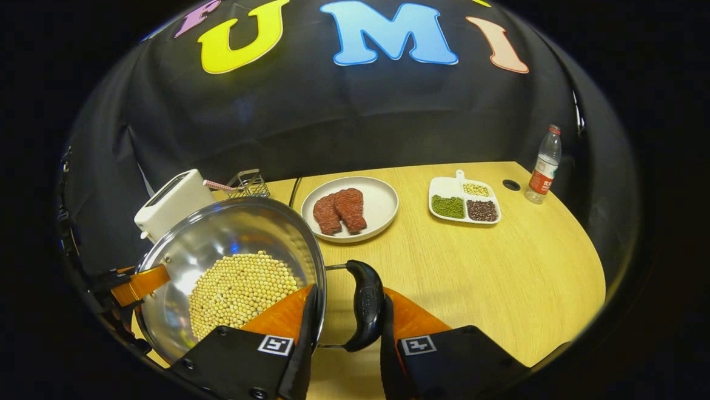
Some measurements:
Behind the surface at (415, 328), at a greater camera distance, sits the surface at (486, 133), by 42.4 cm.
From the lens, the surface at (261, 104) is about 46.7 cm away.
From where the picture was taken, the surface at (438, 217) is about 37.7 cm away.
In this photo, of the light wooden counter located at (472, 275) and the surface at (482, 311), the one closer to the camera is the surface at (482, 311).
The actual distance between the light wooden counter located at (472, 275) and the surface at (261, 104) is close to 68.6 cm.
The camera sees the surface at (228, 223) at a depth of 22.6 cm.
